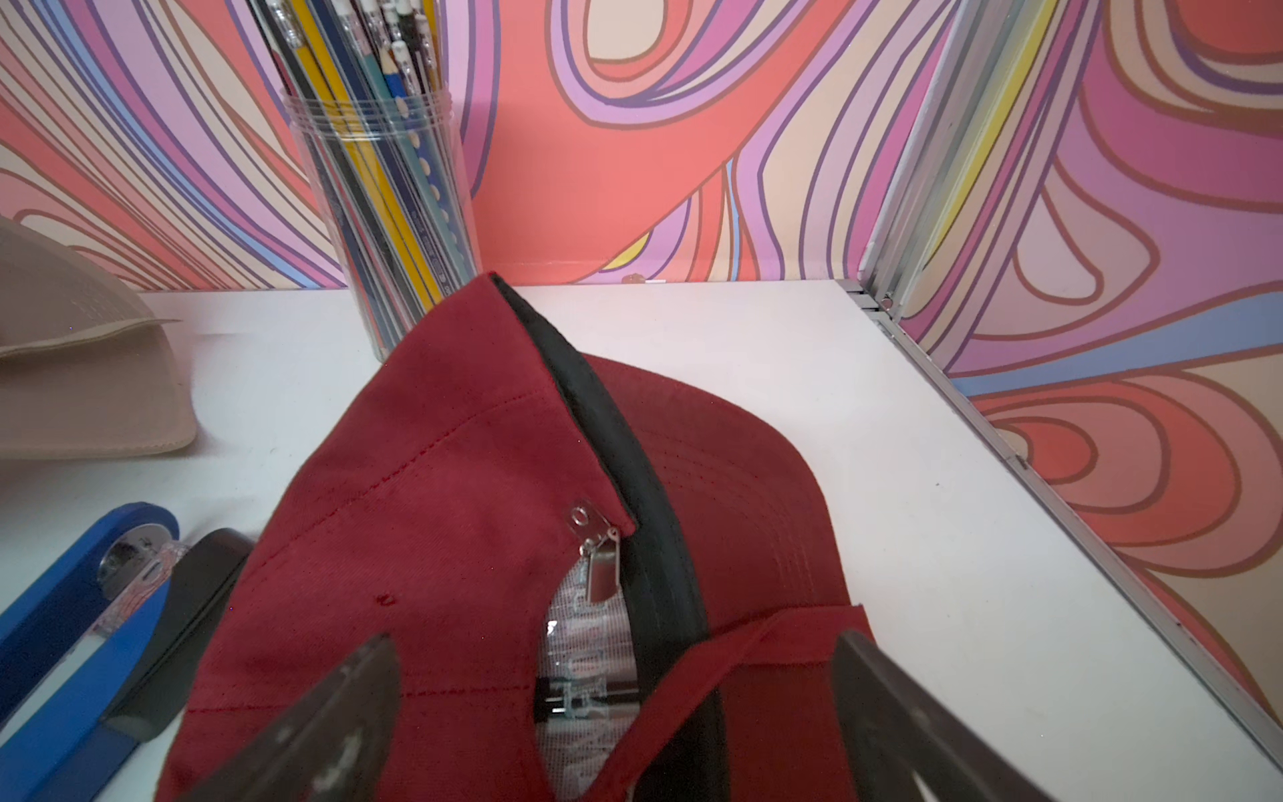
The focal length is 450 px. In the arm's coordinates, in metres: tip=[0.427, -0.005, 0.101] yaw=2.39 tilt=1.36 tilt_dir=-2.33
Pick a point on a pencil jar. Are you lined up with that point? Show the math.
Pencil jar: pixel (389, 208)
Going straight down, the gripper lands at: (610, 787)
Error right in the picture ≈ -0.131 m
Error up in the picture ≈ 0.212 m
Picture right, in the arm's axes = (cos(yaw), sin(yaw)) = (cos(2.39), sin(2.39)) = (-0.731, 0.683)
Picture up, in the arm's axes = (-sin(yaw), cos(yaw)) = (-0.683, -0.731)
Move = error right · picture right + error up · picture up = -0.131 · (-0.731, 0.683) + 0.212 · (-0.683, -0.731) = (-0.049, -0.244) m
Target = tip + move = (0.427, -0.005) + (-0.049, -0.244) = (0.378, -0.249) m
Distance to move = √((-0.049)² + (-0.244)²) = 0.249 m
Lined up (within 0.02 m)? 0.249 ≥ 0.02, so no
